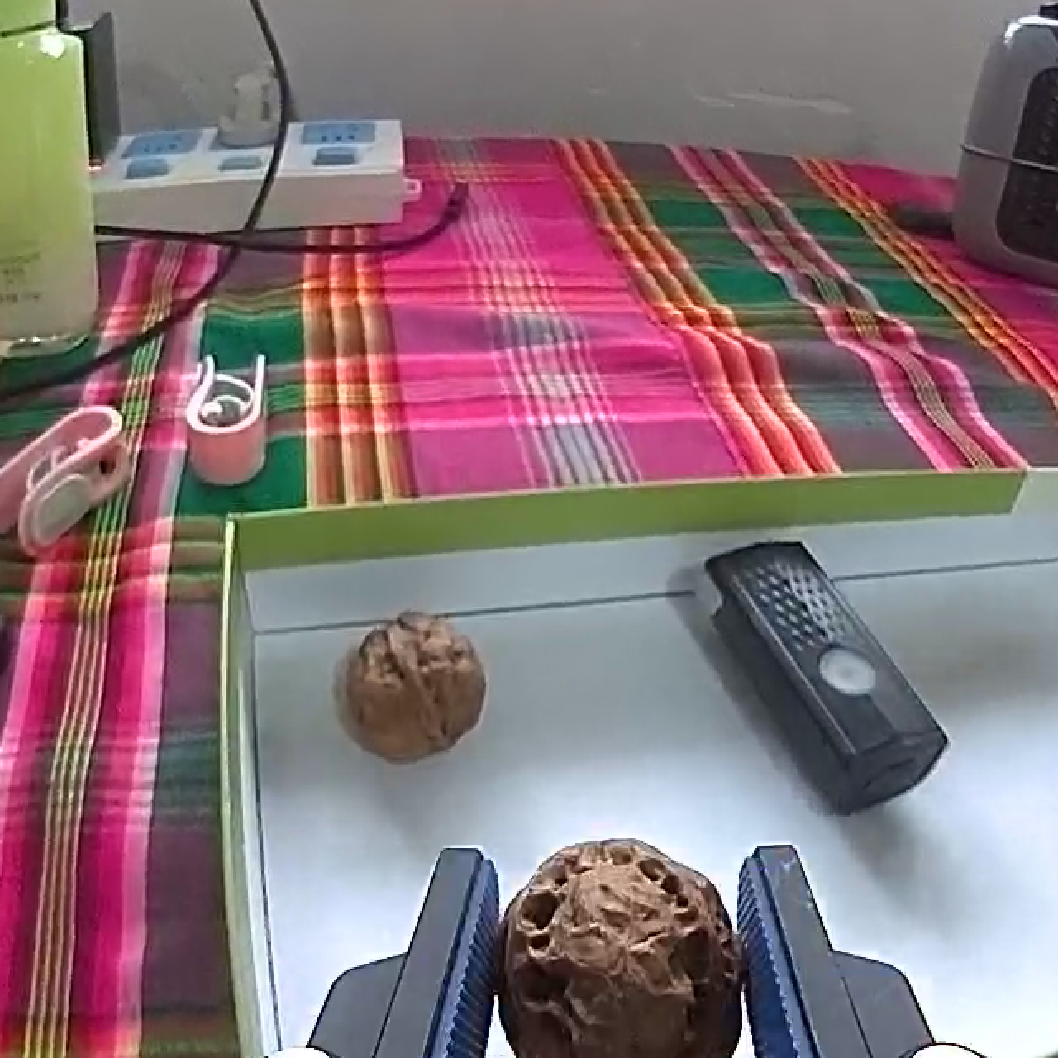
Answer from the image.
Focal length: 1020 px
In the picture, is the green bottle further left or further right than the black remote?
=> left
left or right: which way does the power strip go to reach the green bottle?
=> left
If the gripper picked up the black remote, would it bring it closer to the camera or farther from the camera to place it at the power strip?
=> farther
to bring the green bottle to the power strip, closer to camera or farther from camera?
=> farther
Direction in the image for moving the black remote to the green bottle? Answer up or down.
=> up
The power strip remains still. In the picture, must the black remote travel down or up to get to it?
=> up
